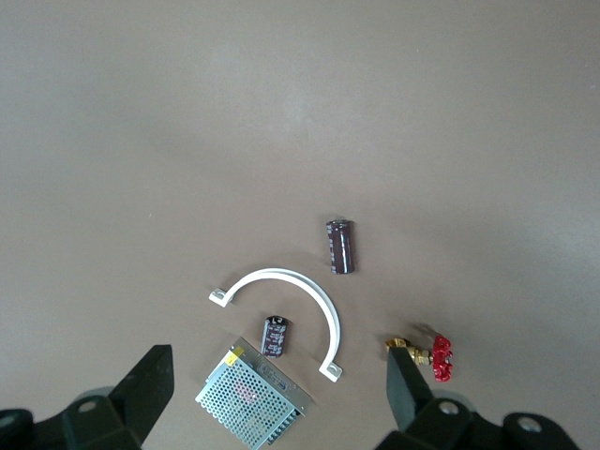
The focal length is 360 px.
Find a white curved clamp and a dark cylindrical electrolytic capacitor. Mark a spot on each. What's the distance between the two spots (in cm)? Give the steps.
White curved clamp: at (330, 369), depth ≈ 46.4 cm
Dark cylindrical electrolytic capacitor: at (338, 229), depth ≈ 42.5 cm
Gap in the image plane ≈ 18.0 cm
Depth gap = 46.4 − 42.5 = 3.9 cm
Distance = √(gap in the image plane² + depth gap²) = √(18.0² + 3.9²) = 18.4 cm
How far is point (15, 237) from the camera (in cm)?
58.2
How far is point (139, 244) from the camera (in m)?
0.527
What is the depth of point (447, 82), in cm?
39.5
